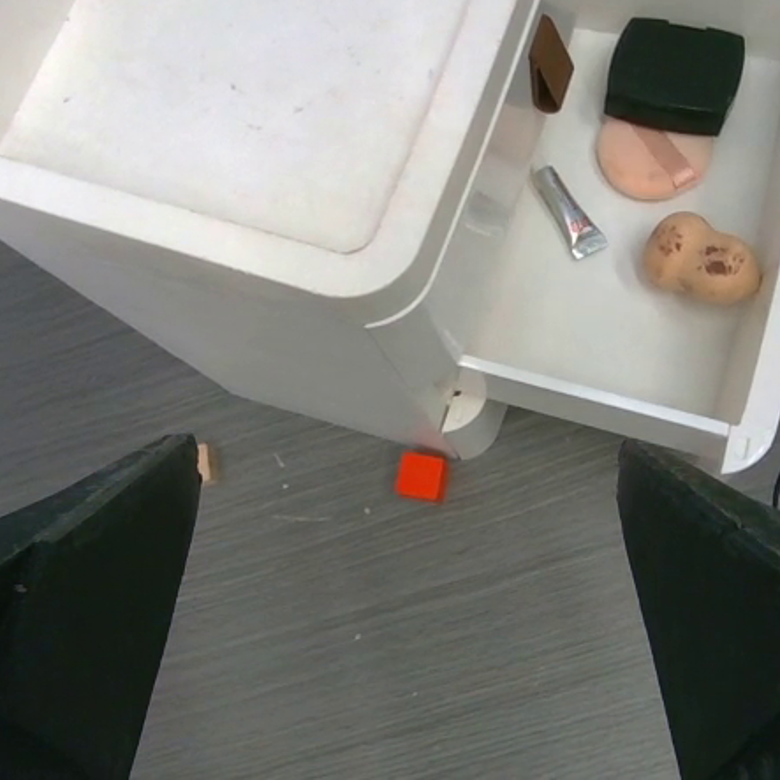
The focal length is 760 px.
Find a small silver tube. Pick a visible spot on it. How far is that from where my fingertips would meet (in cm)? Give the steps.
Where the fingertips would meet: at (406, 453), depth ≈ 14.9 cm
Small silver tube: at (581, 235), depth ≈ 39.8 cm
Ahead = object depth - fingertip depth = 39.8 - 14.9 = 24.9 cm
Right of the fingertips ≈ 8.8 cm
Down from the fingertips ≈ -8.5 cm
Total distance = sqrt(ahead^2 + right^2 + down^2) = sqrt(24.9^2 + 8.8^2 + (-8.5)^2) = 27.7 cm
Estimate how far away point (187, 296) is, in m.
0.291
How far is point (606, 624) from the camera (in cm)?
42.0
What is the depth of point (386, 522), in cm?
46.0
